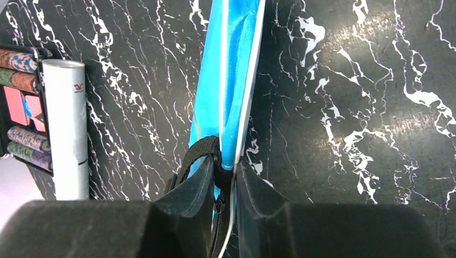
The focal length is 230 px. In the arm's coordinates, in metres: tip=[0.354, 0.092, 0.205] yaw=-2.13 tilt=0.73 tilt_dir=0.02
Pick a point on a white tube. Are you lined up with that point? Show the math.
White tube: pixel (64, 72)
Spot straight below the gripper: (289, 112)
Error right in the image ≈ -0.392 m
Error up in the image ≈ 0.048 m
Image right, in the arm's axes = (cos(yaw), sin(yaw)) = (cos(-2.13), sin(-2.13)) = (-0.531, -0.848)
Image up, in the arm's axes = (-sin(yaw), cos(yaw)) = (0.848, -0.531)
Move = error right · image right + error up · image up = -0.392 · (-0.531, -0.848) + 0.048 · (0.848, -0.531) = (0.249, 0.307) m
Target = tip + move = (0.354, 0.092) + (0.249, 0.307) = (0.603, 0.399) m
Distance to move = √(0.249² + 0.307²) = 0.395 m
Lined up (within 0.02 m)? 0.395 ≥ 0.02, so no
